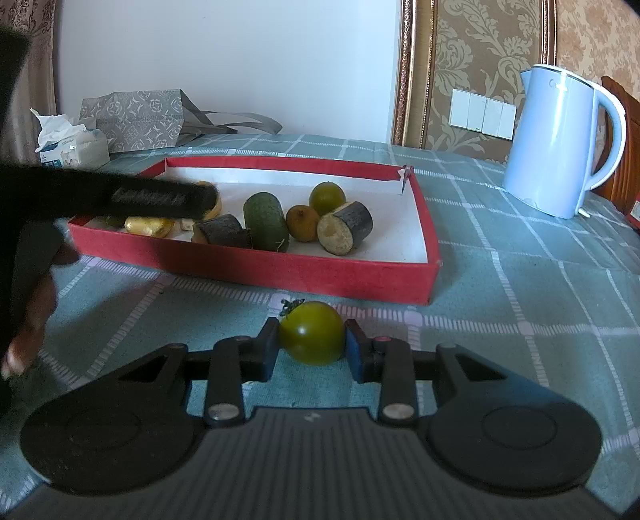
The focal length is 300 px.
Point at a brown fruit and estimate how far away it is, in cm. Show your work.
Position in the image: (303, 219)
Opposite edges: (299, 241), (304, 205)
Apparent span = √((304 - 299)² + (241 - 205)²) = 36 px
Real span ≈ 3.0 cm
Distance = focal length × real span / apparent span = 300 × 3.0 / 36 = 25.0 cm
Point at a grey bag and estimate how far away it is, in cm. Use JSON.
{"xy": [141, 120], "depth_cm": 49.0}
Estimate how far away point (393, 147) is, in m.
0.578
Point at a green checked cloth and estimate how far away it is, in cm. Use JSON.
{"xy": [541, 293], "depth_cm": 20.3}
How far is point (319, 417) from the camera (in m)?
0.055
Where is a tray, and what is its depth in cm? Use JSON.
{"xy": [405, 268], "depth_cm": 17.4}
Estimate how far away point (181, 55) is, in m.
0.676
